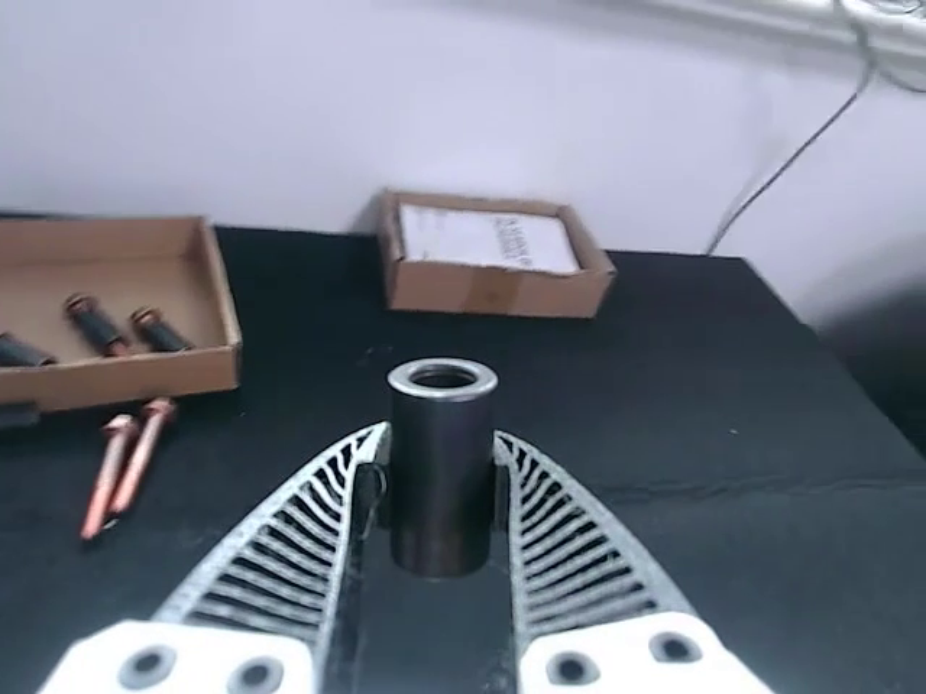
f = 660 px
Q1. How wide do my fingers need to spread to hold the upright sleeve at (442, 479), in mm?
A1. 20mm

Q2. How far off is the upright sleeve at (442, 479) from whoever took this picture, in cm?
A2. 12.2cm

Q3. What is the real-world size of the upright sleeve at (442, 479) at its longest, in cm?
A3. 4.3cm

